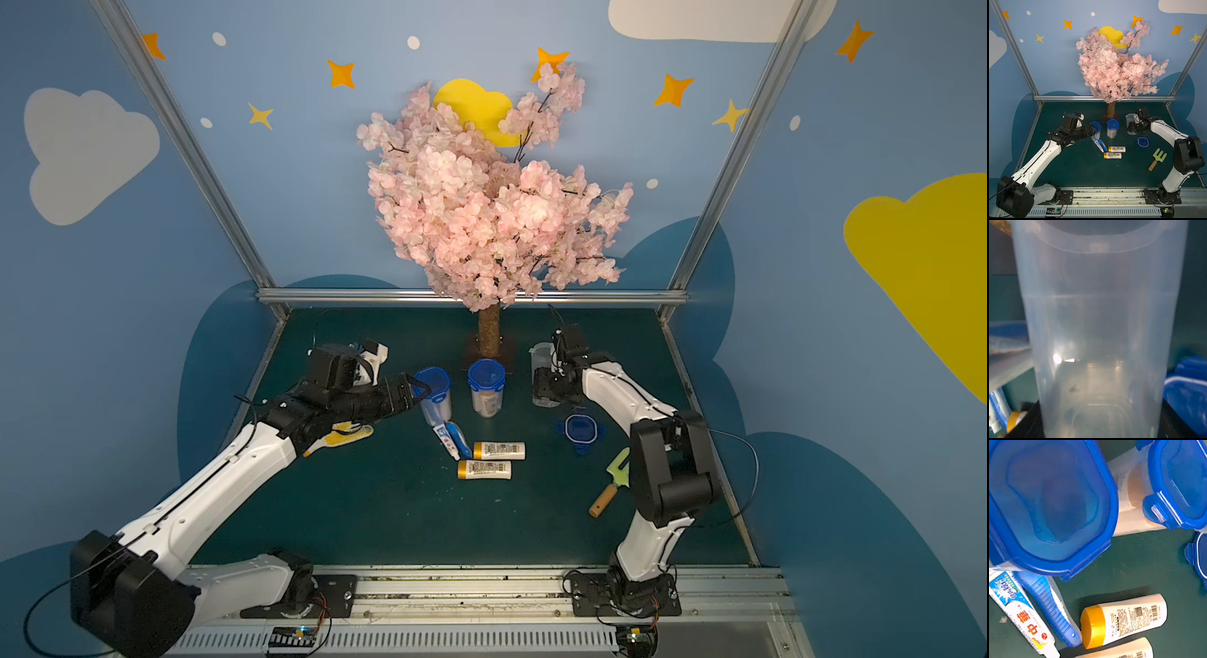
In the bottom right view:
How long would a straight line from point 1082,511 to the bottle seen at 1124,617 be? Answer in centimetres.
approx. 19.2 cm
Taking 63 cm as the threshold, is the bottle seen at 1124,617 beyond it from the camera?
no
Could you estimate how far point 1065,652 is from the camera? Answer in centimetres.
approx. 32.0 cm
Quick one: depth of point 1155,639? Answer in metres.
approx. 0.395 m
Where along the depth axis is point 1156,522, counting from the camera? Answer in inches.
approx. 9.2 in
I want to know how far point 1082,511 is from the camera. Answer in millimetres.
approx. 174 mm
